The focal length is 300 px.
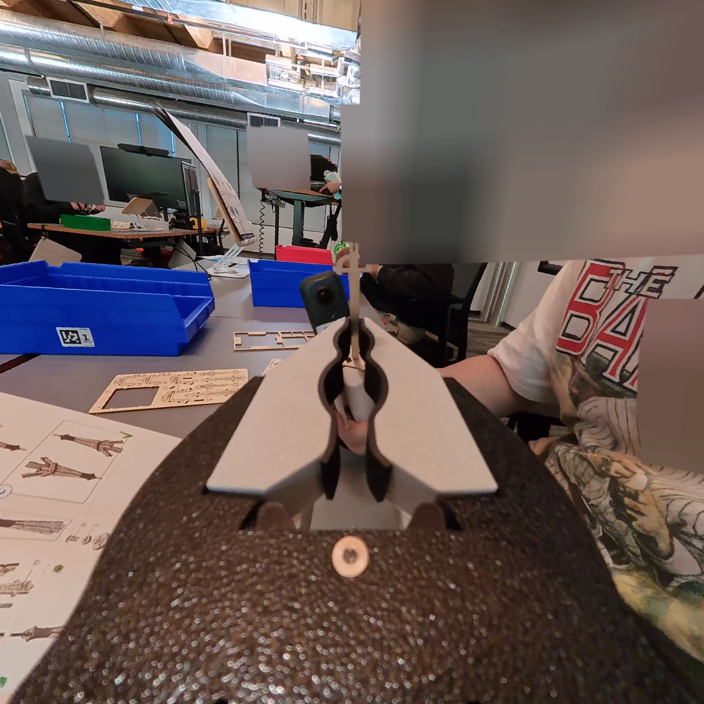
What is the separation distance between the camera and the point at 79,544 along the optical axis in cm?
18.1

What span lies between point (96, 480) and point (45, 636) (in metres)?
0.09

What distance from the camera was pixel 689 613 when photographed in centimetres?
18.0

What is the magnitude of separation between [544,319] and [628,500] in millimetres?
202

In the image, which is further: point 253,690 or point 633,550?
point 633,550

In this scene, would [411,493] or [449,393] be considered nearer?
[411,493]

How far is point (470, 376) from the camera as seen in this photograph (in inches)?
16.48

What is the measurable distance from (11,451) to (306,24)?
386.1cm

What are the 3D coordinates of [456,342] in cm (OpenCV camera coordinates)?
(46.6, -4.0, 132.2)

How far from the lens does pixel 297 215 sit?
2.73 metres

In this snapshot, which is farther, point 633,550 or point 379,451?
point 633,550

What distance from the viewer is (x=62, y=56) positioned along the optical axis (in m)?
4.51

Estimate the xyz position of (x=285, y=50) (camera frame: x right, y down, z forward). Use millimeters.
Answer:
(-928, -4237, 4197)

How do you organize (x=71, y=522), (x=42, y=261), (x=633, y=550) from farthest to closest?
(x=42, y=261)
(x=633, y=550)
(x=71, y=522)

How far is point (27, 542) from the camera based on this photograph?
0.17 m

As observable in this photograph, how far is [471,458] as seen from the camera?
7.1 cm

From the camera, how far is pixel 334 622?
4.3 centimetres

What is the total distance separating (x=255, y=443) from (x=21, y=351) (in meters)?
0.57

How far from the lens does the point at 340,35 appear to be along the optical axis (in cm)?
272.2

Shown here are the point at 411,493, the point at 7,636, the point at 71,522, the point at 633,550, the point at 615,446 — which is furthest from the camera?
the point at 615,446

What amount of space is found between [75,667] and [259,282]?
80.2 centimetres

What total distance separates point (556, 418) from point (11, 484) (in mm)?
598

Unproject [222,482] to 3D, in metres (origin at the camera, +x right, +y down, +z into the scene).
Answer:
(-0.028, 0.029, 0.065)
